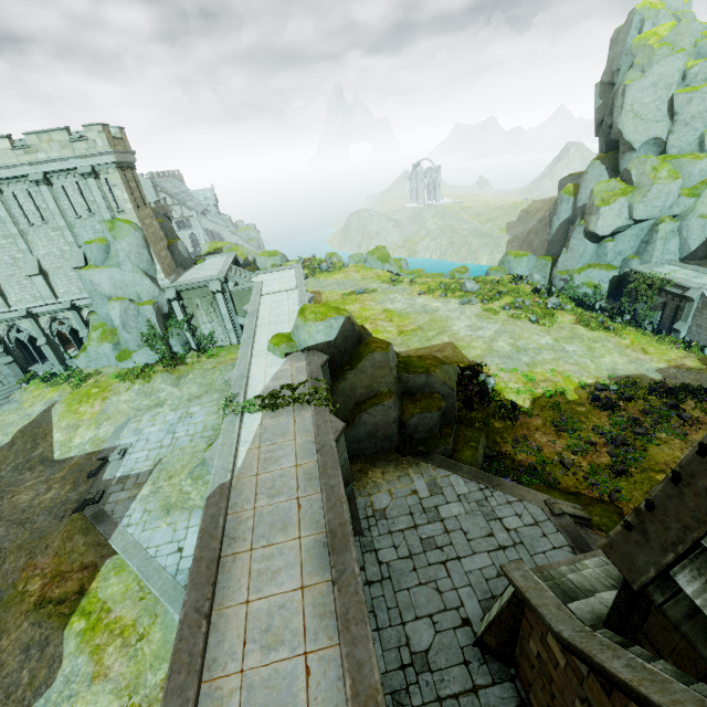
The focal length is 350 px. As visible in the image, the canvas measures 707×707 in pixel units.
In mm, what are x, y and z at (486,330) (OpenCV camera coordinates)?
(10338, -1759, 27453)

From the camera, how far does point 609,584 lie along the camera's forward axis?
26.5 ft

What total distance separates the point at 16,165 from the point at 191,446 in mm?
21912

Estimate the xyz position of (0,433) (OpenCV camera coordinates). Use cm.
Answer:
(-2367, 537, 2370)

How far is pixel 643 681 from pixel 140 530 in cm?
1793

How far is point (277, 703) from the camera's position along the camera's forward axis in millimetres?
6688

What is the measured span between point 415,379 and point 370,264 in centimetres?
3016

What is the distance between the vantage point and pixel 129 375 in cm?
2634

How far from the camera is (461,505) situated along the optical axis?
15.0 m

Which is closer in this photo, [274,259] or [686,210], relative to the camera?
[686,210]

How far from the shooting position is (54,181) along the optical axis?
24109 mm

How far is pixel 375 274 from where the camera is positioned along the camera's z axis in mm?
43062

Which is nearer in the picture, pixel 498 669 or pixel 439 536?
pixel 498 669

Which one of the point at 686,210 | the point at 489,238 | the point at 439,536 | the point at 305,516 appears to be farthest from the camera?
the point at 489,238

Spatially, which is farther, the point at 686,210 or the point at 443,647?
the point at 686,210

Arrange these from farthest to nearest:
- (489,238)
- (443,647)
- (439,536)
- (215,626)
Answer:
(489,238)
(439,536)
(443,647)
(215,626)

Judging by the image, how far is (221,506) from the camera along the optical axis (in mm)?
10469

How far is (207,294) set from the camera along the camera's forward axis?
28.8 meters

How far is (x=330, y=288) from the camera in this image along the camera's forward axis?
4062 cm

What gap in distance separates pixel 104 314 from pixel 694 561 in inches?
1314

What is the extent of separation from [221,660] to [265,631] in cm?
96

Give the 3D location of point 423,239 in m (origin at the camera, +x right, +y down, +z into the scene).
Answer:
(14.50, -23.63, 73.06)

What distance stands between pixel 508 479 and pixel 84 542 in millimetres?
20234
